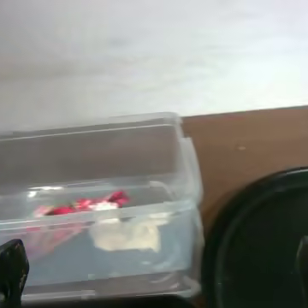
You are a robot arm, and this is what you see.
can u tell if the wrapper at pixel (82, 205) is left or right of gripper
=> left
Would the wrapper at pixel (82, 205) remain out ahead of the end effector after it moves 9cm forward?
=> Yes.
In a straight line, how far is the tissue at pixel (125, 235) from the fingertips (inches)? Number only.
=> 7
